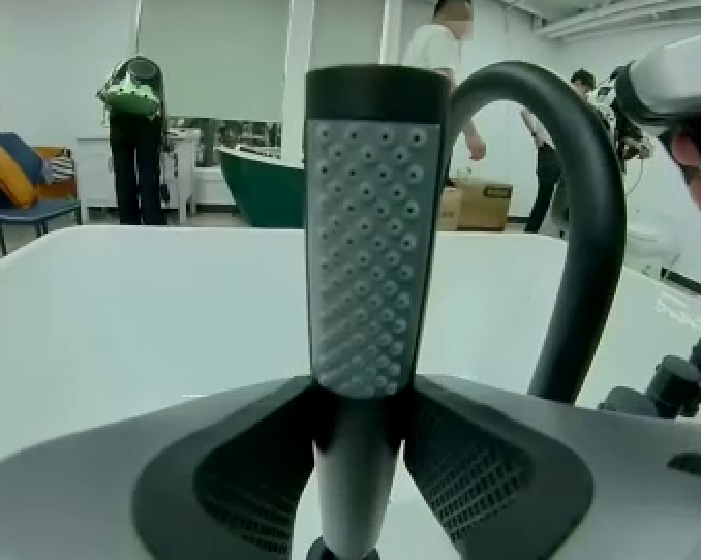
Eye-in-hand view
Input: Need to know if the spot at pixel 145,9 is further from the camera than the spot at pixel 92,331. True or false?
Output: True
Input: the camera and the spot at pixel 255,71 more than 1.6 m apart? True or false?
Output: True
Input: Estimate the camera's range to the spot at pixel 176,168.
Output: Looks like 2.17 m.
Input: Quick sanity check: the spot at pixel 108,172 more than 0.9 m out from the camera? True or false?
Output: True
